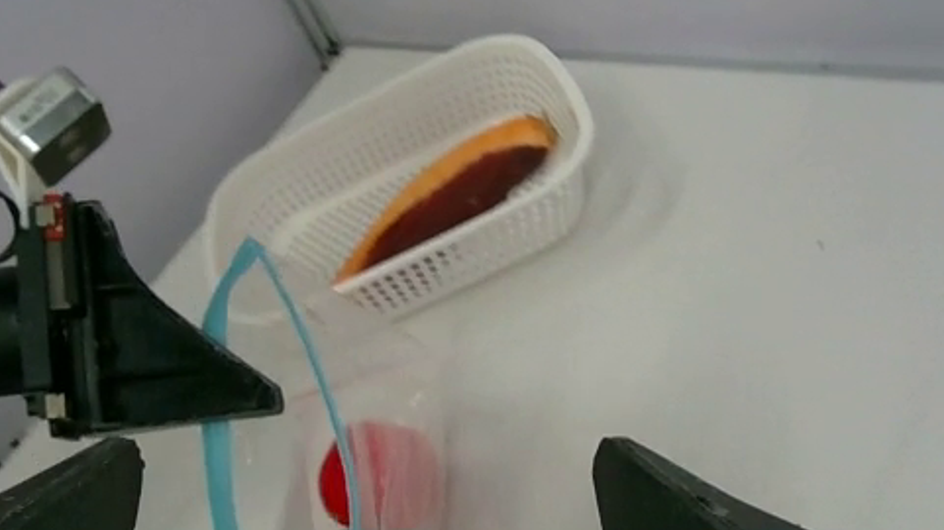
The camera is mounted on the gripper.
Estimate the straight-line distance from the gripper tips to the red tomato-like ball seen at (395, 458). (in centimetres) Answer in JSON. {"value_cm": 40.1}
